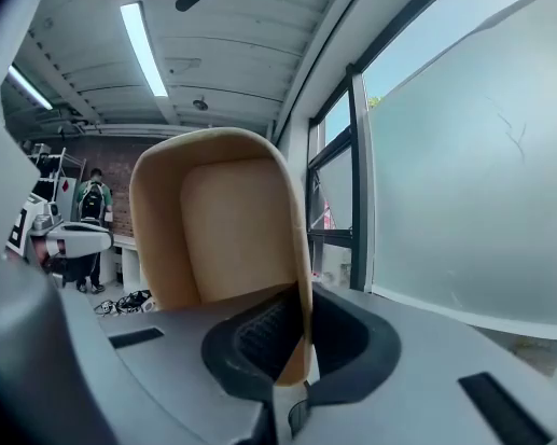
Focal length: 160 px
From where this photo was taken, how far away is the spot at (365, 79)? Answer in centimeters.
89.4 cm

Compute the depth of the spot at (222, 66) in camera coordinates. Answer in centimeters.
138.1 cm

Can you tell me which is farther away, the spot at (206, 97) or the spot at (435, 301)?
the spot at (206, 97)

